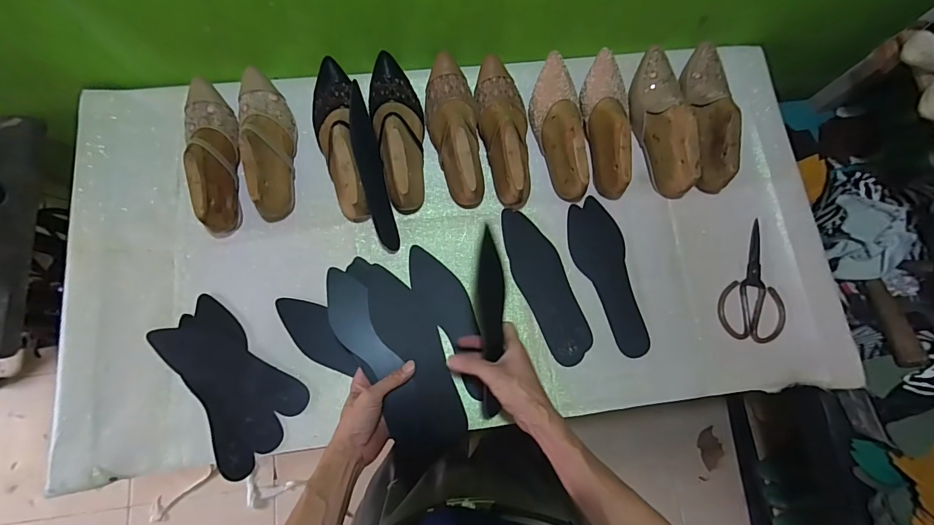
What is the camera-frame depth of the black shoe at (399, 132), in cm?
66.6
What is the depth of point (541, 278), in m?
0.677
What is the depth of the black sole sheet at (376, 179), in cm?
65.4
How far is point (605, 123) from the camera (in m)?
0.656
